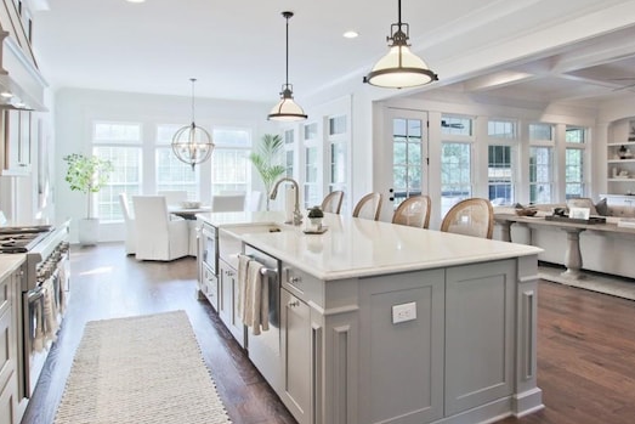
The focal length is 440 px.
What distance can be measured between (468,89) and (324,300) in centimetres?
648

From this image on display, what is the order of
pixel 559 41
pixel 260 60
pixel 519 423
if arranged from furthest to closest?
pixel 260 60, pixel 559 41, pixel 519 423

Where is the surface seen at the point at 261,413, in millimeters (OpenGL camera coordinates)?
(-305, -1107, -2437)

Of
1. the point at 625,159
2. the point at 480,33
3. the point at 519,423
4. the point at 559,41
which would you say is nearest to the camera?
the point at 519,423

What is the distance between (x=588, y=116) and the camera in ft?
30.3

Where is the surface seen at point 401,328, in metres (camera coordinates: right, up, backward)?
(0.39, -0.54, -2.02)

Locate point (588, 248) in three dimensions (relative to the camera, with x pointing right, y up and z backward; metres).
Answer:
(3.35, -0.45, -5.37)

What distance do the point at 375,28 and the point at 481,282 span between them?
12.0ft

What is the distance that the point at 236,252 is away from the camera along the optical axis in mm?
3214

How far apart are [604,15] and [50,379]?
189 inches

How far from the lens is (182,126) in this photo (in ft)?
31.2

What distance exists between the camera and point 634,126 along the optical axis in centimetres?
914

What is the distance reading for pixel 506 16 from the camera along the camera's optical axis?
4285 millimetres

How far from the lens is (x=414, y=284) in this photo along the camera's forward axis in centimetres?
204

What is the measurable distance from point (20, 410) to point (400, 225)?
8.75ft

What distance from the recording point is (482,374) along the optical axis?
2242 mm

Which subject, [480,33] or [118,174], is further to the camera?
[118,174]

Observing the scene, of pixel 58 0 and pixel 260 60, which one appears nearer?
pixel 58 0

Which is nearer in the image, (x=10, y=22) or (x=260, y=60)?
(x=10, y=22)

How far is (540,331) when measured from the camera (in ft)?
11.8

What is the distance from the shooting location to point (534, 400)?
239cm

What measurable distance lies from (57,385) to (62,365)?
1.07 ft

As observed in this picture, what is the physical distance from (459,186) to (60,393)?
21.7ft
